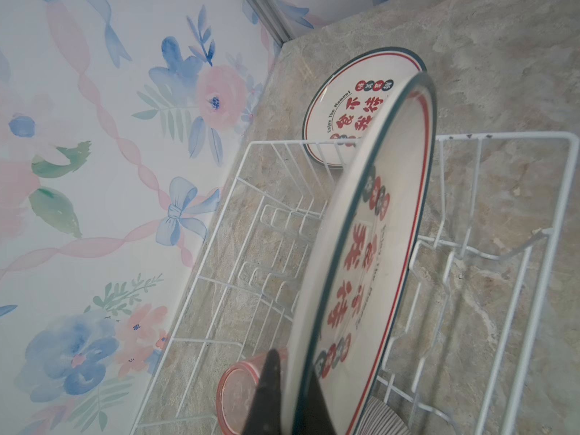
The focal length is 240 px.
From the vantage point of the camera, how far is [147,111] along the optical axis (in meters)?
0.472

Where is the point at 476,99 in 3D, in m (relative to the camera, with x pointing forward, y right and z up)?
(0.309, 0.231, 0.136)

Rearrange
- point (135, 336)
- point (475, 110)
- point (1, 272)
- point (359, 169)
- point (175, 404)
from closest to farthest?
point (359, 169)
point (475, 110)
point (1, 272)
point (175, 404)
point (135, 336)

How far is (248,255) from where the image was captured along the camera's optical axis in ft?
1.504

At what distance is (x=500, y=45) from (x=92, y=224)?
664 mm

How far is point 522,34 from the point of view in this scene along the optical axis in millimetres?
303

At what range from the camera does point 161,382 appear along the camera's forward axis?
0.487 m

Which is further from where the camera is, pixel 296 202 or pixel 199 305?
pixel 199 305

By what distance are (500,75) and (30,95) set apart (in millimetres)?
643

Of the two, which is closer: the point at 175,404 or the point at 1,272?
the point at 1,272

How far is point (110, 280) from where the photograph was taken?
0.461 m

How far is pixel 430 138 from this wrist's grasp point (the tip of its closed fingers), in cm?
14.1

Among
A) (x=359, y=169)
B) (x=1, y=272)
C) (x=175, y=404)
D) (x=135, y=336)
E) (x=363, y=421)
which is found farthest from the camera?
(x=135, y=336)

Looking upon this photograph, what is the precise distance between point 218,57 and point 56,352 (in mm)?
630

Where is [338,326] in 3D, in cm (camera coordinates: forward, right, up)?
(12.7, 2.5, -5.4)

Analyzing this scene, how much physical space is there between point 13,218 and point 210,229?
31.0 cm

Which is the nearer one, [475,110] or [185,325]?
[475,110]

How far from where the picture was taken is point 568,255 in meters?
0.219

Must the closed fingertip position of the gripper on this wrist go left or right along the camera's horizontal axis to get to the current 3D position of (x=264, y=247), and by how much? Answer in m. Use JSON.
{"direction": "left", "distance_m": 0.044}

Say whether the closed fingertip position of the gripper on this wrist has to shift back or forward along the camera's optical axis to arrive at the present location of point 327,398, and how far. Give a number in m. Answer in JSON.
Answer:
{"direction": "forward", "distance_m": 0.035}

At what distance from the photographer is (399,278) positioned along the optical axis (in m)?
0.197

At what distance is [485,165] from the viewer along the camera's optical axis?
0.916ft

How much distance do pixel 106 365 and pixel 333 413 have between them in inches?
21.32

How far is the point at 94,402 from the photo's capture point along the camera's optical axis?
0.464 m

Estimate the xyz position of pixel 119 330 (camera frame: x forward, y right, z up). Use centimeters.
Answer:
(48.2, -34.5, -21.3)

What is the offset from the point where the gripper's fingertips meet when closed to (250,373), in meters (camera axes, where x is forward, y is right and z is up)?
(0.148, -0.038, -0.094)

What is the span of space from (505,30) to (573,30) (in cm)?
6.3
